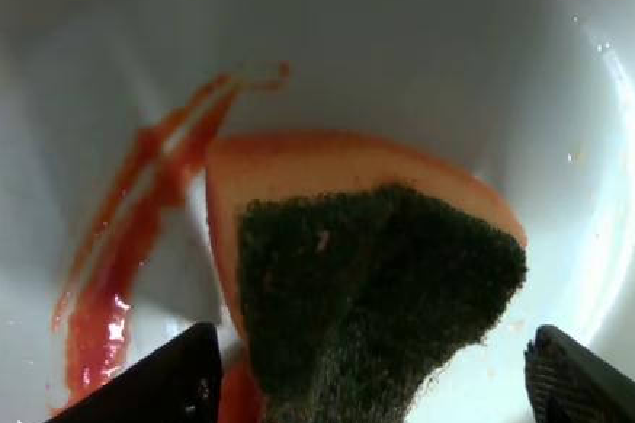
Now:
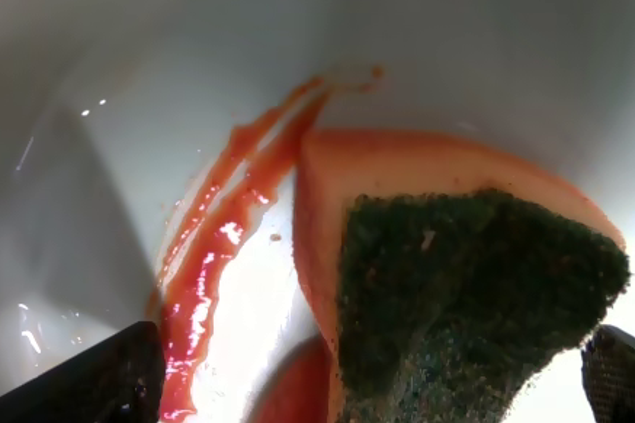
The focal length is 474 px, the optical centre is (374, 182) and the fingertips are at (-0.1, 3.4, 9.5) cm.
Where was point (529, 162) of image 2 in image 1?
[439, 157]
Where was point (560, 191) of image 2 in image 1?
[466, 186]
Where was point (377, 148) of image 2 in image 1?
[278, 151]
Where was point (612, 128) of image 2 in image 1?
[524, 122]
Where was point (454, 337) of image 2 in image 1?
[361, 331]
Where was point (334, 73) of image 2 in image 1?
[240, 70]
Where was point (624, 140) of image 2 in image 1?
[536, 133]
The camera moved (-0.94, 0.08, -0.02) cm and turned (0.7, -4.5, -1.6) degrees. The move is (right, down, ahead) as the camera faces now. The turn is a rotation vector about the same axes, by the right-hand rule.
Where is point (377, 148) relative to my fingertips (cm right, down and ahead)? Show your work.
Match in image 1: (278, 151)
Lens distortion: small
Without the rotation = (278, 151) rotated by (-0.7, 4.5, 1.6) degrees = (317, 155)
Disparity in x = 317 - 377 = -60 px
Pixels from centre = 317 - 374 = -57 px
Depth = (focal length * move right - pixels from centre * move ahead) / disparity = (474 * (-0.94) - (-57) * (-0.02)) / (-60) = (-445.56 - 1.14) / (-60) = -446.7 / (-60) = 7.4 cm
Right of the camera = (x - centre x) * depth / focal length = (377 - 374) * 7.4 / 474 = 0.0 cm
Down from the camera = (y - centre y) * depth / focal length = (148 - 182) * 7.4 / 474 = -0.5 cm
From the fingertips = (right, down, depth) - fingertips = (0.0, -0.5, 7.4) - (-0.1, 3.4, 9.5) = (0.1, -3.9, -2.1) cm
Would the fingertips close on that exact spot? no
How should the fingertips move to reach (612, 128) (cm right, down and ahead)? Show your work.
Match in image 1: (524, 122)
Lens distortion: small
Without the rotation = (524, 122) rotated by (-0.7, 4.5, 1.6) degrees = (567, 131)
Disparity in x = 567 - 612 = -45 px
Pixels from centre = 567 - 374 = 193 px
Depth = (focal length * move right - pixels from centre * move ahead) / disparity = (474 * (-0.94) - 193 * (-0.02)) / (-45) = (-445.56 - (-3.86)) / (-45) = -441.7 / (-45) = 9.8 cm
Right of the camera = (x - centre x) * depth / focal length = (612 - 374) * 9.8 / 474 = 4.9 cm
Down from the camera = (y - centre y) * depth / focal length = (128 - 182) * 9.8 / 474 = -1.1 cm
From the fingertips = (right, down, depth) - fingertips = (4.9, -1.1, 9.8) - (-0.1, 3.4, 9.5) = (5.0, -4.5, 0.3) cm
Would the fingertips close on that exact spot? no
